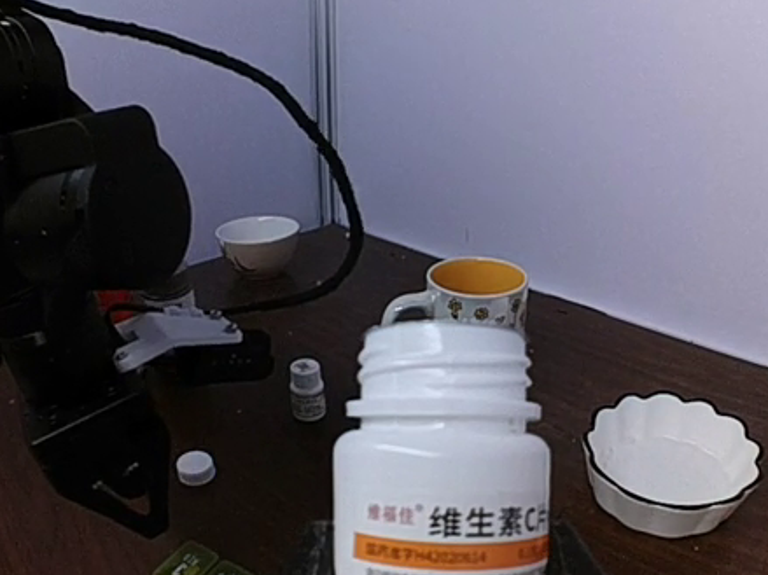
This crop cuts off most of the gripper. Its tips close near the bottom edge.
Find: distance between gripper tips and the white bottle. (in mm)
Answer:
25mm
